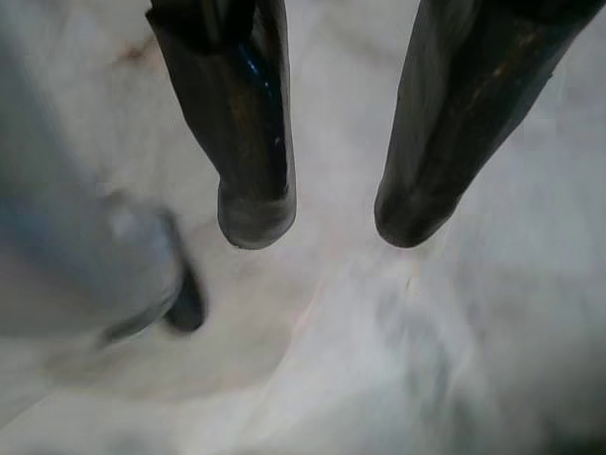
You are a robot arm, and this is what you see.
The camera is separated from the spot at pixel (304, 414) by 61 cm.
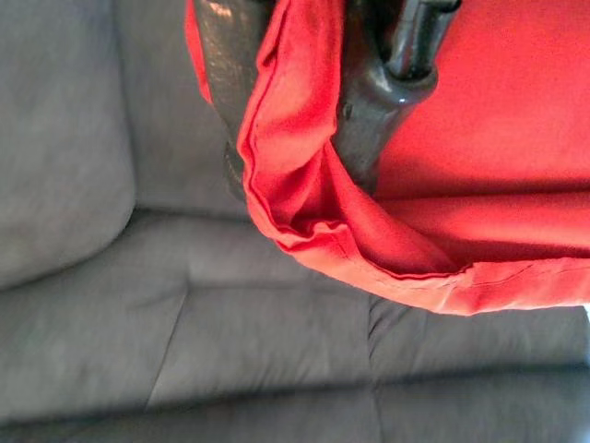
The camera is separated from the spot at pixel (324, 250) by 7 cm.
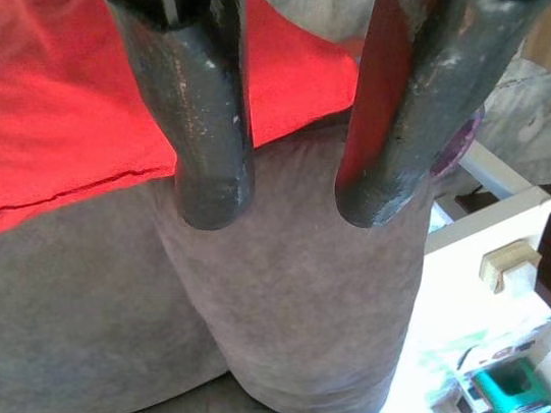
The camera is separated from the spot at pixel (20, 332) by 47 cm.
